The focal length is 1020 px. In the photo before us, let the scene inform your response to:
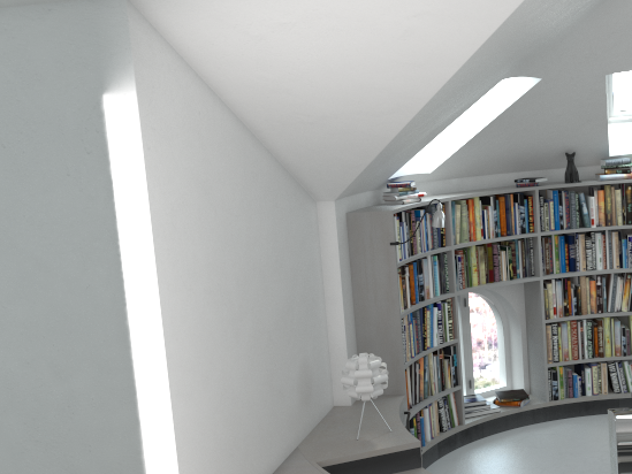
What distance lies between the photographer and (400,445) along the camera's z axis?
248 inches

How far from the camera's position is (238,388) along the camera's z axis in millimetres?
5572

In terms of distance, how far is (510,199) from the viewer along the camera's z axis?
847cm

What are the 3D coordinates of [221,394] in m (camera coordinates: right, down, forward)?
(-0.49, 0.82, 5.33)

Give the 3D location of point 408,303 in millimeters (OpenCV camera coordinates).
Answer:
(695, 500, 7659)

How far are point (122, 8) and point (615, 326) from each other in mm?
5640

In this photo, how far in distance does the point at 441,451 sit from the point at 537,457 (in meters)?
0.76

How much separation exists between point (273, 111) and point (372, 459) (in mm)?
2216

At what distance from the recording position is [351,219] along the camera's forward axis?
24.3ft

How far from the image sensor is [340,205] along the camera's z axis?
727cm

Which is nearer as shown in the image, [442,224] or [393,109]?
[393,109]

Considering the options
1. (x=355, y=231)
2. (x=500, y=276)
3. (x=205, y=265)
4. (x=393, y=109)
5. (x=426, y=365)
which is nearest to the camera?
(x=205, y=265)

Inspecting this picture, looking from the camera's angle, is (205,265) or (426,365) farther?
(426,365)

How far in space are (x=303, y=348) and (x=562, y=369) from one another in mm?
3019

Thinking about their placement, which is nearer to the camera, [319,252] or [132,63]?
[132,63]

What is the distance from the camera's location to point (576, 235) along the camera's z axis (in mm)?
8666

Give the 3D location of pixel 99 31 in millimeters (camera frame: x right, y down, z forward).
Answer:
(-937, -895, 4610)

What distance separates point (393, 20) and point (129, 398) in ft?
6.94

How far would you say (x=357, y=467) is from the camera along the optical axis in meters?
6.22

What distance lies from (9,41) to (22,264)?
1.00 m

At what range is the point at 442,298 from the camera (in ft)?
26.4

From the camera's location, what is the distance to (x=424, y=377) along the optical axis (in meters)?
7.93

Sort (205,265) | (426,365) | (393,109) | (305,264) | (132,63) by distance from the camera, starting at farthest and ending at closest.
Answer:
(426,365) > (305,264) > (393,109) > (205,265) > (132,63)
